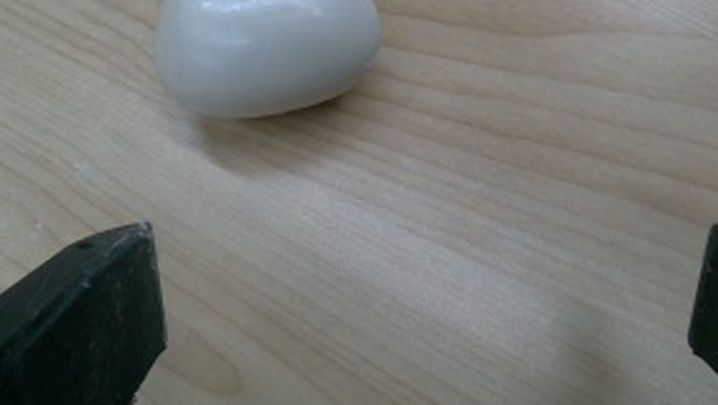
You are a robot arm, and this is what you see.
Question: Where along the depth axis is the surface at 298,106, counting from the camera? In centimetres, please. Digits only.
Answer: 12.6

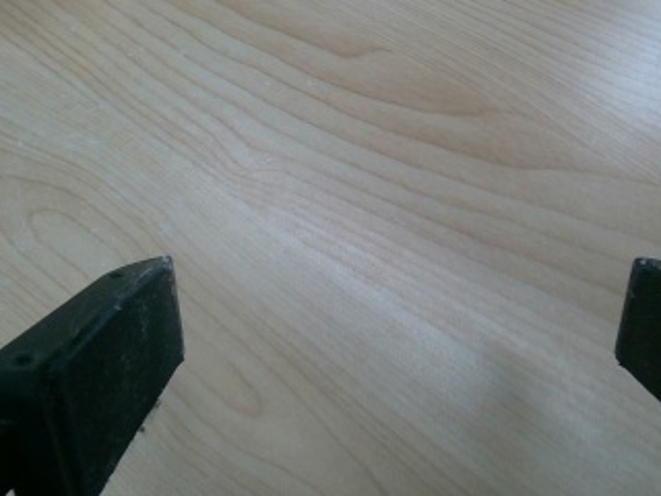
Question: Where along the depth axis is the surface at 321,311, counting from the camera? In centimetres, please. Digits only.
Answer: 13.5

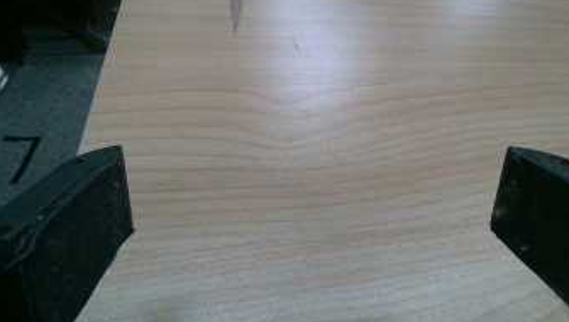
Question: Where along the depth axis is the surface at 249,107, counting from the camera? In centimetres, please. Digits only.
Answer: 20.6

